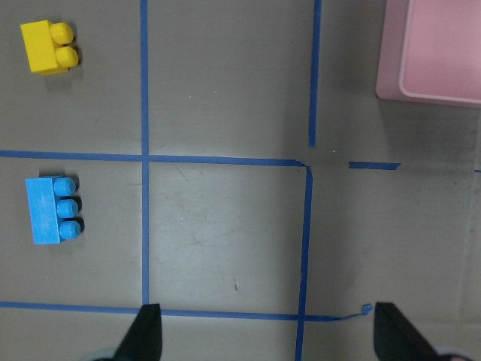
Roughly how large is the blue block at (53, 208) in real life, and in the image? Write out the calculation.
True span ≈ 9.5 cm
Edge pixels: (49, 177), (58, 243)
Span in the image = sqrt((58 - 49)^2 + (243 - 177)^2) = 67 px
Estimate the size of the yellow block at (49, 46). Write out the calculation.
True span ≈ 5.7 cm
Edge pixels: (26, 51), (70, 42)
Span in the image = sqrt((70 - 26)^2 + (51 - 42)^2) = 45 px
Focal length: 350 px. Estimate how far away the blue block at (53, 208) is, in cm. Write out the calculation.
Depth = focal length * true span / span in the image = 350 * 9.5 / 67 = 49.6 cm
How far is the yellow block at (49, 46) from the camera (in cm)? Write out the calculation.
Depth = focal length * true span / span in the image = 350 * 5.7 / 45 = 44.3 cm
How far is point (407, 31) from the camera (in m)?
0.391
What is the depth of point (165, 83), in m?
0.494
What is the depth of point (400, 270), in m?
0.525
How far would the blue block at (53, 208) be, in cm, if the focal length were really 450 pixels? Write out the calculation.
Depth = focal length * true span / span in the image = 450 * 9.5 / 67 = 63.8 cm
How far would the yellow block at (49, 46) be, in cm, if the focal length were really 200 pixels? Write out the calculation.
Depth = focal length * true span / span in the image = 200 * 5.7 / 45 = 25.3 cm
